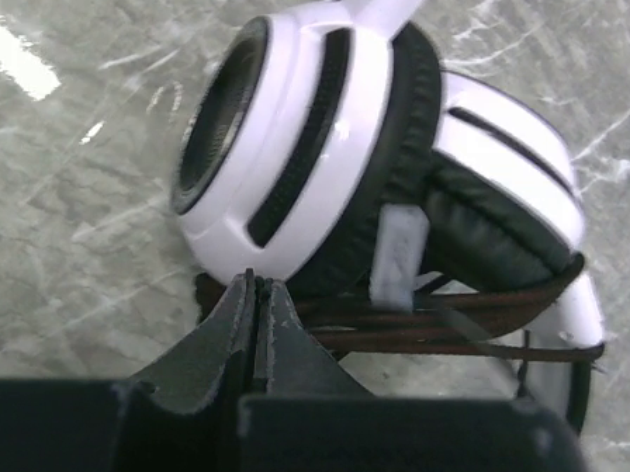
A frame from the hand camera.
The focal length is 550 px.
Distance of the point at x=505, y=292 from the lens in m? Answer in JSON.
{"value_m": 0.185}

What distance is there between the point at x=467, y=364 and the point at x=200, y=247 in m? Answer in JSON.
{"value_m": 0.187}

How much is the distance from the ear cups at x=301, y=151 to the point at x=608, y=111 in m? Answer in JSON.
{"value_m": 0.264}

